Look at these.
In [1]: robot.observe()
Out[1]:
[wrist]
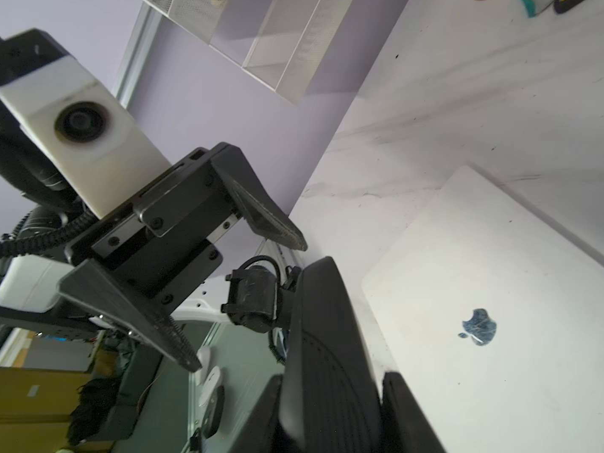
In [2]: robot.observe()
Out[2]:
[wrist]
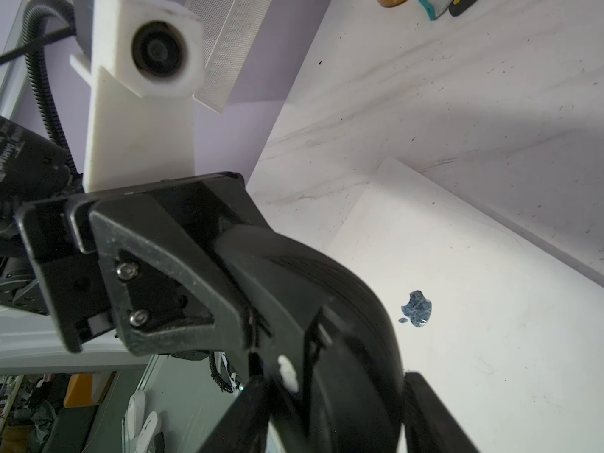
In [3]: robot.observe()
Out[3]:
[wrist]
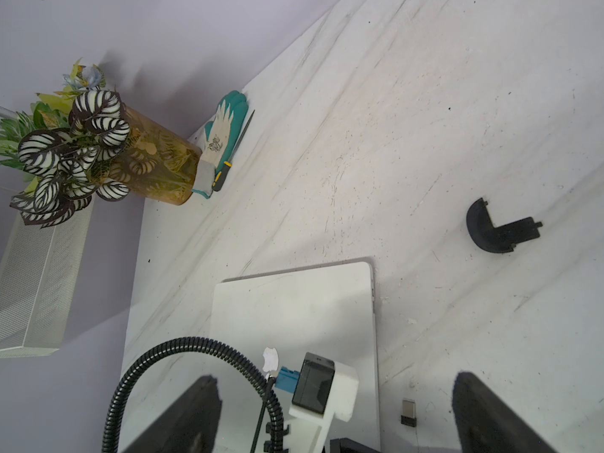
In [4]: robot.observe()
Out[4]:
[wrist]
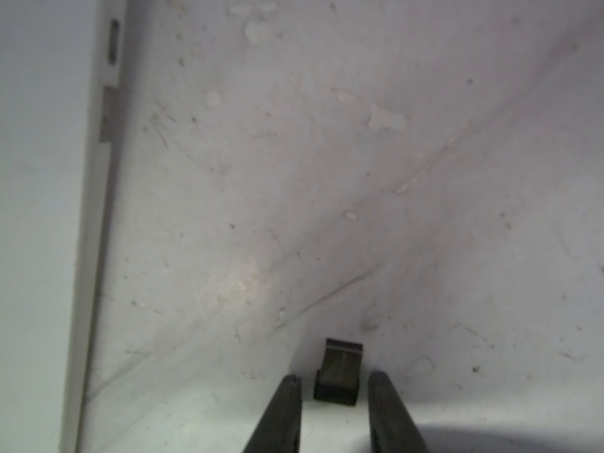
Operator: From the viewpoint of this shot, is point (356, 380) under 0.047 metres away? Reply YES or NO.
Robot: NO.
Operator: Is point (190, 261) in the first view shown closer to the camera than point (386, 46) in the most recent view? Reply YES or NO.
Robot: NO.
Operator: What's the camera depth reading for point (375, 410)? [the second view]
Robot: 0.067 metres.
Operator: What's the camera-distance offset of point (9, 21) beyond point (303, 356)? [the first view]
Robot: 0.399 metres.
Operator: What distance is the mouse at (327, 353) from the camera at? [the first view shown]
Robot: 0.080 metres.
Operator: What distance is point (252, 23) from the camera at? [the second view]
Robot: 0.494 metres.
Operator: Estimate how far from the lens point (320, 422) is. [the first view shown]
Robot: 0.068 metres.
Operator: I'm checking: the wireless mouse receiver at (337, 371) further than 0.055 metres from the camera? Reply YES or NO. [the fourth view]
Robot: YES.
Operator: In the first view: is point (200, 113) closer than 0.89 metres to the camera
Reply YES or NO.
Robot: YES.
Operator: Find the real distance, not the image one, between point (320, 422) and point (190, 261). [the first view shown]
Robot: 0.167 metres.
